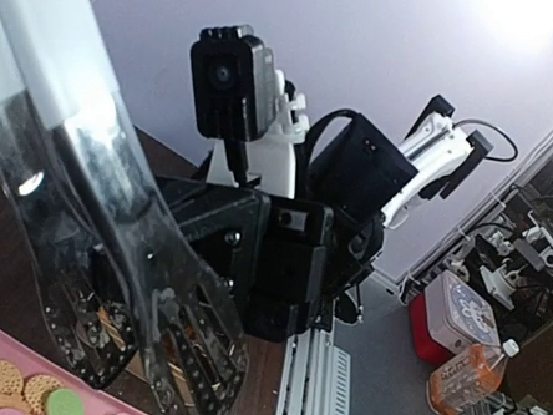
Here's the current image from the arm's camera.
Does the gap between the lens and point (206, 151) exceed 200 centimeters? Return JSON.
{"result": false}
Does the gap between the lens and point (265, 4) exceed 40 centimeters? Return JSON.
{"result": true}
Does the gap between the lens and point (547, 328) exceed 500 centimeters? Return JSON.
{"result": false}
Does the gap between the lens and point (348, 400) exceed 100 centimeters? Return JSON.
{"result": false}
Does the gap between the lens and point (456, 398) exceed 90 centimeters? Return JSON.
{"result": false}
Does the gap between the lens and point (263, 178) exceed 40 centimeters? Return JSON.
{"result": false}
